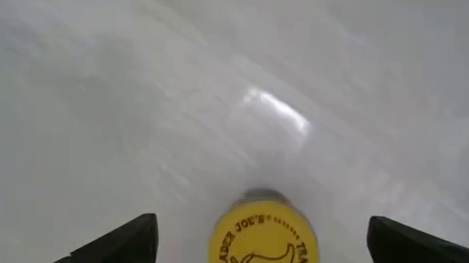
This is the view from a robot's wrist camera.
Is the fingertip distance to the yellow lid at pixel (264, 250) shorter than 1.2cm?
no
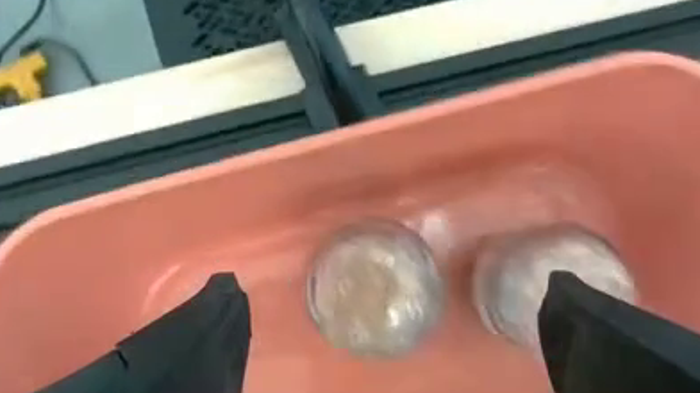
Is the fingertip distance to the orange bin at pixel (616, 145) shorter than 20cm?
yes
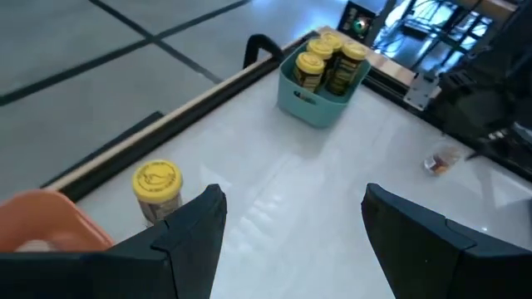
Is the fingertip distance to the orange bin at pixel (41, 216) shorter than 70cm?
yes
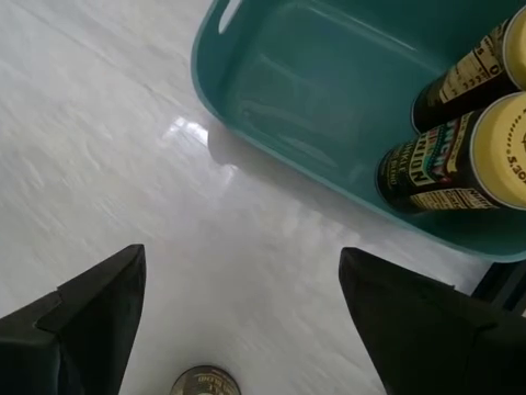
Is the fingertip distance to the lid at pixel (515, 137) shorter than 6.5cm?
no
